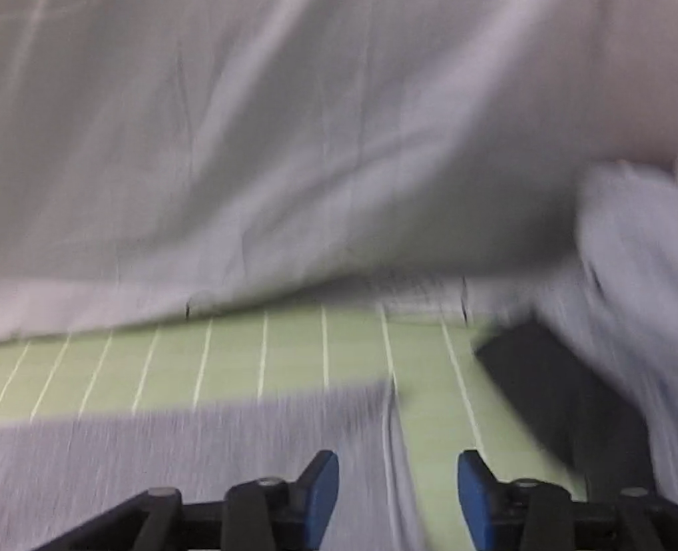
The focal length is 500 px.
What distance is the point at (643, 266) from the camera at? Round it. It's 0.16 metres away.
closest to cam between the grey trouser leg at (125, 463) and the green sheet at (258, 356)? It looks like the grey trouser leg is nearer.
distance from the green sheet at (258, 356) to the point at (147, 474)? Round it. About 0.10 metres apart.
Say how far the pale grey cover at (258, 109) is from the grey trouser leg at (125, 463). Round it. Around 0.20 metres, point to point.
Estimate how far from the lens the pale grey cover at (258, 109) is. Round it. It's 0.26 metres away.
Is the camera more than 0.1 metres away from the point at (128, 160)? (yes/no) Yes.
